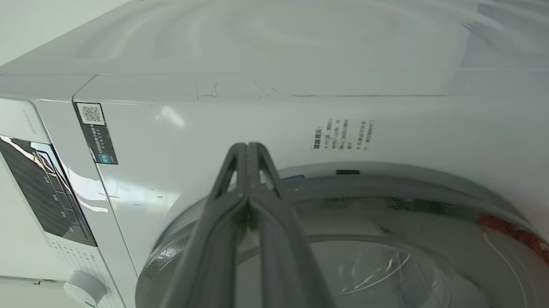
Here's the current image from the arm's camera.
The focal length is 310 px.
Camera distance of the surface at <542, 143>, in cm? I'd say 28.5 cm.
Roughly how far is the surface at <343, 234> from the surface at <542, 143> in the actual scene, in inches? I'd say 7.5 in.
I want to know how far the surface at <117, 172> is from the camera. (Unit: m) The depth is 0.301 m.
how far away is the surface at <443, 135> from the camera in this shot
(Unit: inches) About 10.8 in.
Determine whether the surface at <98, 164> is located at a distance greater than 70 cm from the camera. no
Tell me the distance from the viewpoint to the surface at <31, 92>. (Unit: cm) Roughly 26.3 cm from the viewpoint.
